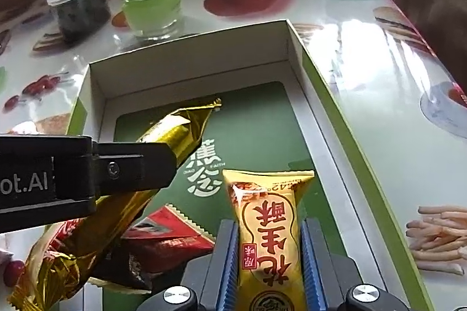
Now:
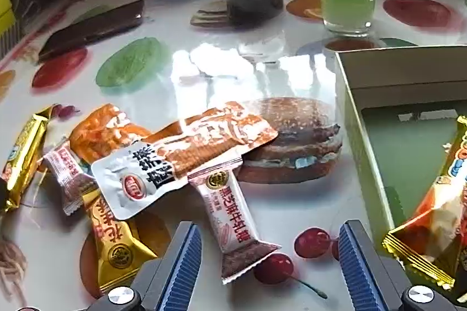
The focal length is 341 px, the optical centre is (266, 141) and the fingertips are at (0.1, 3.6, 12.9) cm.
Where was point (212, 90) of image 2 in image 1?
[22, 113]
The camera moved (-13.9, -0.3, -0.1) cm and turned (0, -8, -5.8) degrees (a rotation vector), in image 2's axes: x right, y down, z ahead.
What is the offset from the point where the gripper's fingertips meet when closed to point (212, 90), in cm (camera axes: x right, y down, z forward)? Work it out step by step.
In image 1: (22, 113)
Lens distortion: too large to triangulate
Estimated depth ≈ 28.3 cm
Right of the camera = (x - centre x) × depth / focal length = (212 - 266) × 28.3 / 341 = -4.5 cm
Down from the camera = (y - centre y) × depth / focal length = (90 - 141) × 28.3 / 341 = -4.2 cm
From the fingertips = (right, down, depth) - fingertips = (-4.5, -4.2, 28.3) - (0.1, 3.6, 12.9) = (-4.6, -7.8, 15.4) cm
If I closed now, would that point be between the fingertips? no
